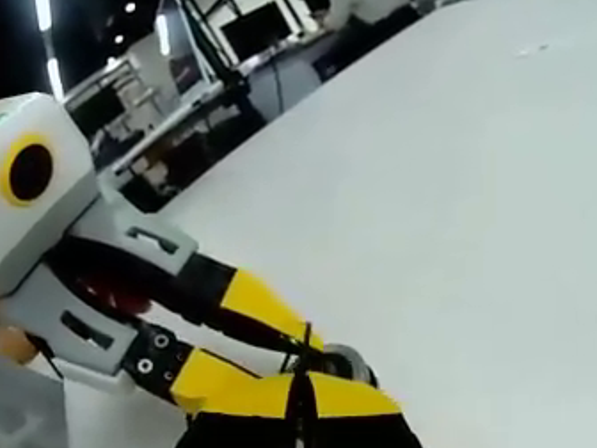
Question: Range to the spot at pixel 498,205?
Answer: Maybe 20.2cm.

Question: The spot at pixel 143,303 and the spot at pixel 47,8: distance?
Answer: ~343.2cm

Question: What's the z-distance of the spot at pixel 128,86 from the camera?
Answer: I'd say 442.4cm.

